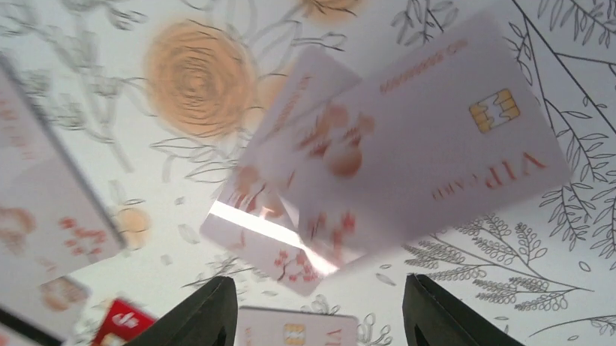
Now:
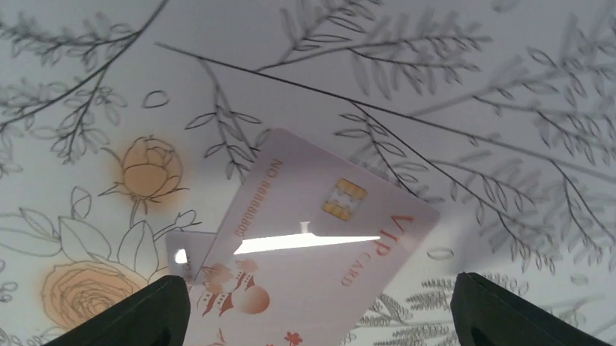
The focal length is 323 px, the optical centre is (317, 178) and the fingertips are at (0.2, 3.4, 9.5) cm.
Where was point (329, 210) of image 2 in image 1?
[474, 113]
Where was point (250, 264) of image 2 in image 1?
[369, 124]
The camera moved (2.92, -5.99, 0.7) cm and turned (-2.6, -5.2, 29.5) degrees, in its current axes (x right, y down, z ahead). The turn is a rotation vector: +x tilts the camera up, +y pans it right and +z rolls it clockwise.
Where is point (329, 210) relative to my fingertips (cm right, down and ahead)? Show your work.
In image 1: (474, 113)
Lens distortion: small
With the camera's turn undone = (474, 113) rotated by (2.6, 5.2, -29.5) degrees = (453, 14)
Disparity in y = 14 - 210 = -196 px
Pixels from centre = 14 - 178 = -164 px
Depth = (focal length × move down - pixels from centre × move ahead) / disparity = (323 × (-5.99) - (-164) × 0.7) / (-196) = (-1934.77 - (-114.8)) / (-196) = -1819.97 / (-196) = 9.3 cm
Right of the camera = (x - centre x) × depth / focal length = (329 - 317) × 9.3 / 323 = 0.3 cm
Down from the camera = (y - centre y) × depth / focal length = (210 - 178) × 9.3 / 323 = 0.9 cm
From the fingertips = (right, down, depth) - fingertips = (0.3, 0.9, 9.3) - (0.2, 3.4, 9.5) = (0.1, -2.5, -0.2) cm
Between the fingers? no
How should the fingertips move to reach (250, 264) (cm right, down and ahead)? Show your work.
In image 1: (369, 124)
Lens distortion: small
With the camera's turn undone = (369, 124) rotated by (2.6, 5.2, -29.5) degrees = (361, 82)
Disparity in y = 82 - 264 = -182 px
Pixels from centre = 82 - 178 = -96 px
Depth = (focal length × move down - pixels from centre × move ahead) / disparity = (323 × (-5.99) - (-96) × 0.7) / (-182) = (-1934.77 - (-67.2)) / (-182) = -1867.57 / (-182) = 10.3 cm
Right of the camera = (x - centre x) × depth / focal length = (250 - 317) × 10.3 / 323 = -2.1 cm
Down from the camera = (y - centre y) × depth / focal length = (264 - 178) × 10.3 / 323 = 2.7 cm
From the fingertips = (right, down, depth) - fingertips = (-2.1, 2.7, 10.3) - (0.2, 3.4, 9.5) = (-2.3, -0.7, 0.8) cm
Between the fingers? maybe
